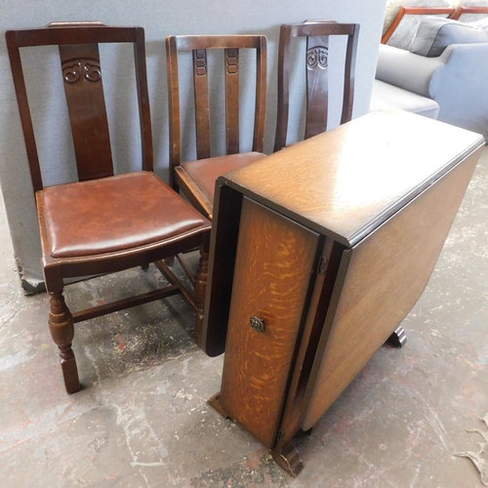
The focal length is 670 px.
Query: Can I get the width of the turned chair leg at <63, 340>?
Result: From the image, the width of the turned chair leg at <63, 340> is estimated at 5 centimeters.
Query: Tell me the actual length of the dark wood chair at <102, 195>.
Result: The estimate for the length of the dark wood chair at <102, 195> is 102 centimeters.
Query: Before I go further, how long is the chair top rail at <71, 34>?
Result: The estimated length of the chair top rail at <71, 34> is 38 centimeters.
